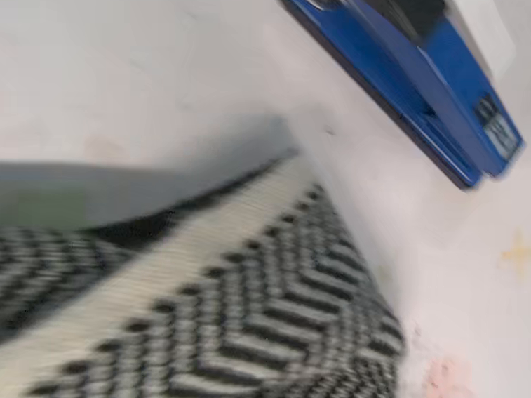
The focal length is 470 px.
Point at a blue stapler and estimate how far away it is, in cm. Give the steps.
Position in the image: (402, 38)
Edges: (361, 87), (447, 13)
Apparent size = sqrt((447 - 361)^2 + (87 - 13)^2) = 113 px
Physical size: about 5.4 cm
Distance from the camera = focal length * physical size / apparent size = 470 * 5.4 / 113 = 22.5 cm
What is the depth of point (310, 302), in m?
0.180
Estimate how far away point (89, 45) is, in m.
0.205
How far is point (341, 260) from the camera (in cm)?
19.8
